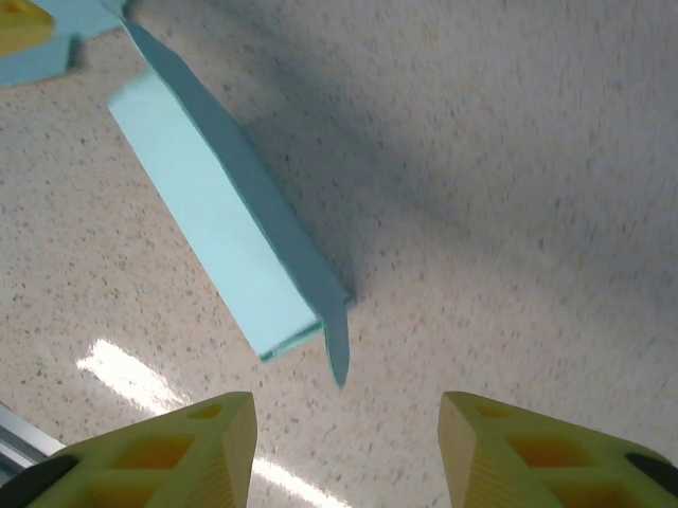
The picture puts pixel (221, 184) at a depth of 19.1 cm.
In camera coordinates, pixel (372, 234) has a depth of 29.4 cm.
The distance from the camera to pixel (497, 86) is 30.1 cm.
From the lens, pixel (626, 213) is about 28.9 cm away.
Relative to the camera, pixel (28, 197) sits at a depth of 30.6 cm.
